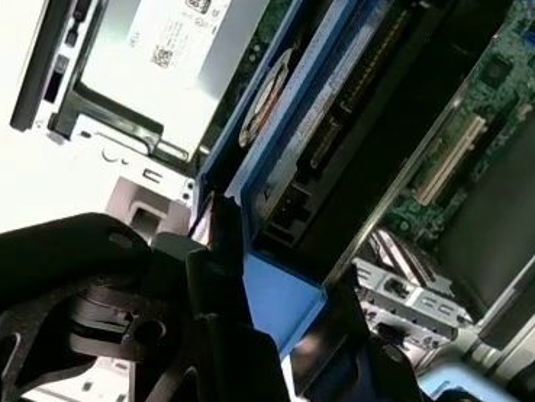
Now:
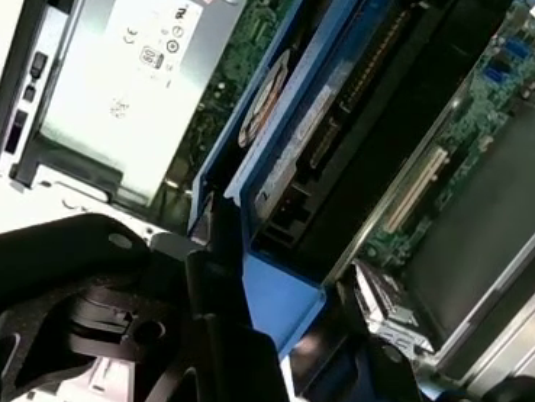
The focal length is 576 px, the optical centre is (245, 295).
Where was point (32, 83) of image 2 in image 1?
[75, 27]
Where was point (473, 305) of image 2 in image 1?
[515, 274]
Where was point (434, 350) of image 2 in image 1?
[474, 320]
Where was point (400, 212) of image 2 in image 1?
[435, 184]
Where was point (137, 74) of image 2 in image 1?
[182, 19]
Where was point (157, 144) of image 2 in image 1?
[200, 95]
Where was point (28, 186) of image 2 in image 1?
[67, 137]
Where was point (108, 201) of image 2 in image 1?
[148, 153]
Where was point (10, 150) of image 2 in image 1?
[50, 98]
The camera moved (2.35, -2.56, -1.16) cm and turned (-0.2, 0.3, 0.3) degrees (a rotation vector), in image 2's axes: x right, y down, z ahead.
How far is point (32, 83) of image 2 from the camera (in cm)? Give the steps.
Same point in image 1: (75, 27)
Lens distortion: small
Without the rotation = (75, 27) rotated by (0.2, -0.3, -0.3) degrees = (70, 25)
Shift in y = 25 - 83 = -58 px
Pixels from centre = 25 - 295 = -270 px
Depth = (focal length · move down - pixels from centre · move ahead) / shift = (576 · (-2.56) - (-270) · (-1.16)) / (-58) = (-1474.56 - 313.2) / (-58) = -1787.76 / (-58) = 30.8 cm
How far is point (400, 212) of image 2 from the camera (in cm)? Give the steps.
Same point in image 1: (435, 184)
Lens distortion: small
Without the rotation = (435, 184) rotated by (0.2, -0.3, -0.3) degrees = (431, 181)
Shift in x = 431 - 400 = 31 px
Pixels from centre = 431 - 245 = 186 px
Depth = (focal length · move right - pixels from centre · move ahead) / shift = (576 · 2.35 - 186 · (-1.16)) / 31 = (1353.6 - (-215.76)) / 31 = 1569.36 / 31 = 50.6 cm
